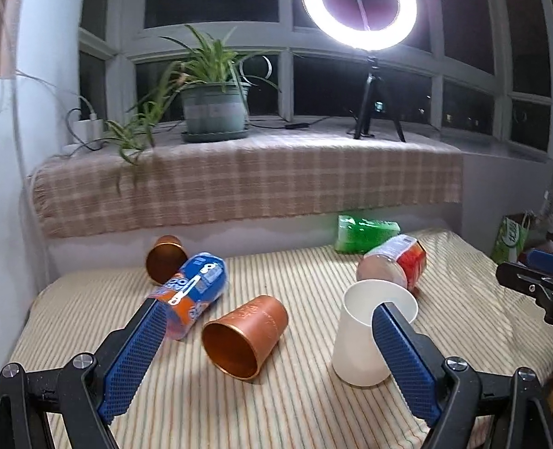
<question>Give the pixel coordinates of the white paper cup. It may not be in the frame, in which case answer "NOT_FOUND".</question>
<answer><360, 341></answer>
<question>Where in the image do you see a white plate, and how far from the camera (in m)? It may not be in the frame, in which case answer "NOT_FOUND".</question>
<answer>NOT_FOUND</answer>
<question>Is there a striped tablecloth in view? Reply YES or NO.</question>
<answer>YES</answer>
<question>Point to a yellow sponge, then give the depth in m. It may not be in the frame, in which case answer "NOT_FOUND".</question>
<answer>NOT_FOUND</answer>
